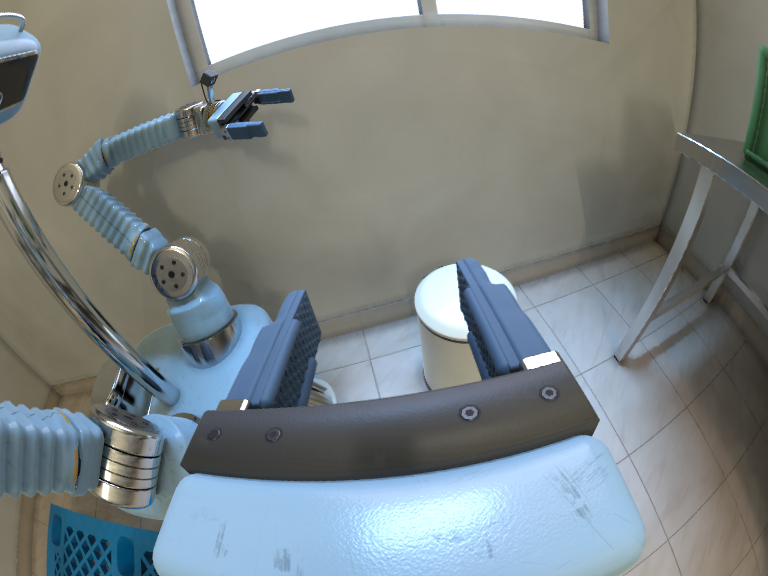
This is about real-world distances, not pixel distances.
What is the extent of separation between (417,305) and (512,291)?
23.3cm

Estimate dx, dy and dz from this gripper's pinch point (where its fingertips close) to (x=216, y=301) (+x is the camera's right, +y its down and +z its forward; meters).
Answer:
(-0.345, 0.022, 0.414)

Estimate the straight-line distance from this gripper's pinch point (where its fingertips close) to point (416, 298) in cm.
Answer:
58.6

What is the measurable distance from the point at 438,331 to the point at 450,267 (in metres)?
0.194

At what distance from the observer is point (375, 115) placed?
668 mm

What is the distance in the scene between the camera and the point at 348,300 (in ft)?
3.460

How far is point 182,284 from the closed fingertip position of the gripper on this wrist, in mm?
532

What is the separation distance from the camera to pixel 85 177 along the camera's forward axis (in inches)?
15.62

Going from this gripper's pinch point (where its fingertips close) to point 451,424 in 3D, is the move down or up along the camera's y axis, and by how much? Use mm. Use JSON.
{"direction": "down", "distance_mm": 22}

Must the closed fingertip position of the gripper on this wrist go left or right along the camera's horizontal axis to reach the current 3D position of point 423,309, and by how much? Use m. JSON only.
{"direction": "right", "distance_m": 0.090}

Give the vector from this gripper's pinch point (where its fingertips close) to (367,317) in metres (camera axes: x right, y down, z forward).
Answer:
(-0.061, 0.102, 0.964)

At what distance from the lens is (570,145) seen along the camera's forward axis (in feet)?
2.640

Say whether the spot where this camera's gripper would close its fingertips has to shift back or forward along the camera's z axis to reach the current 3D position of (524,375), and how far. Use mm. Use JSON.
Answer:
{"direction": "back", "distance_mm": 92}

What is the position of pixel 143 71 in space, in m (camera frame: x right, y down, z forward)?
(-0.566, -0.510, 0.433)

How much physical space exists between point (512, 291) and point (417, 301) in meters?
0.232

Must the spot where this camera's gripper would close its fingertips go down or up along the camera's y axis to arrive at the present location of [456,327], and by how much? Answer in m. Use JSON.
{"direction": "down", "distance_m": 0.079}

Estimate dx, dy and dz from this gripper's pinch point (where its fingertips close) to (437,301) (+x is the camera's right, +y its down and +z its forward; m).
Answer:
(0.121, 0.025, 0.537)

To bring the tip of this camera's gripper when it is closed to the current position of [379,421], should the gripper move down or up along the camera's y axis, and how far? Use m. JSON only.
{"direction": "down", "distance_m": 0.022}

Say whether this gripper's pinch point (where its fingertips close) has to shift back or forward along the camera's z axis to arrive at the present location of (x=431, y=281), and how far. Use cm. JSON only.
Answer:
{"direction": "forward", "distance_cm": 59.1}

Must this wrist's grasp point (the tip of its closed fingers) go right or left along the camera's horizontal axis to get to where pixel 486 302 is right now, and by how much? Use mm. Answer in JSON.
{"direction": "right", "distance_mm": 37}
